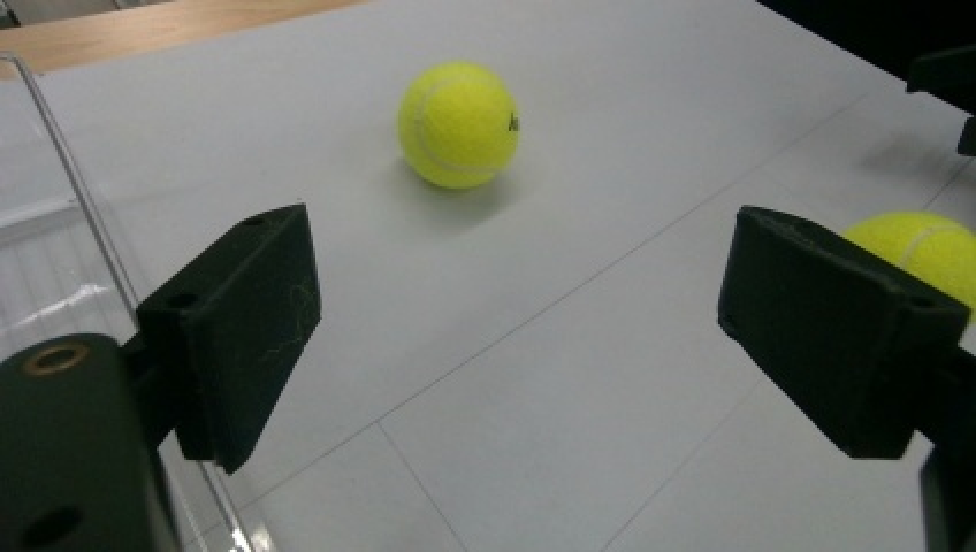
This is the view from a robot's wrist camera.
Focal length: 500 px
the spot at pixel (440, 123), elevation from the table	0.05 metres
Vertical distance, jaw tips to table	0.12 metres
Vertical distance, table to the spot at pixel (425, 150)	0.04 metres
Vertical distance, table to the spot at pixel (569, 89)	0.00 metres
